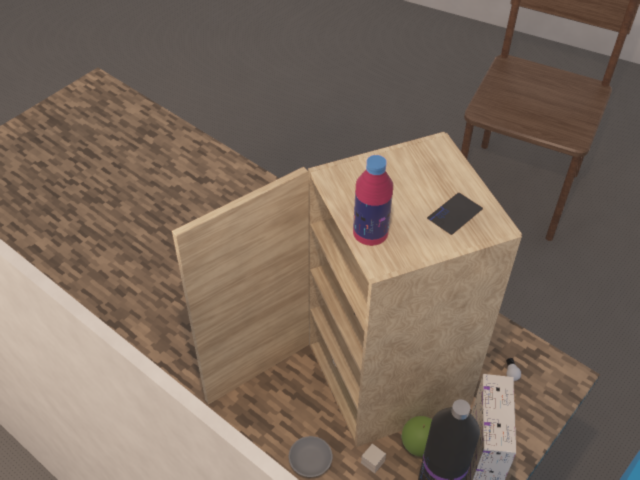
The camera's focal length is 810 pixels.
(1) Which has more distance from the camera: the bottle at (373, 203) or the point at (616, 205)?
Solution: the point at (616, 205)
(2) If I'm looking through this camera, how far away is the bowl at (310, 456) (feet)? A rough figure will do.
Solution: 5 ft
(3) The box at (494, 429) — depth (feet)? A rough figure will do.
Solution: 5 ft
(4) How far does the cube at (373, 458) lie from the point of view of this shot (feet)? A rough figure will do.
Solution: 5 ft
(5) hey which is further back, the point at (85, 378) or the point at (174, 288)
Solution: the point at (174, 288)
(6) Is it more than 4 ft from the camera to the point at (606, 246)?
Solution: yes
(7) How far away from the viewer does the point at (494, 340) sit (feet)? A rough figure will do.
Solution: 6 ft
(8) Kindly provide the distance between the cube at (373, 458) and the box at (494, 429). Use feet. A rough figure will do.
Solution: 1 ft
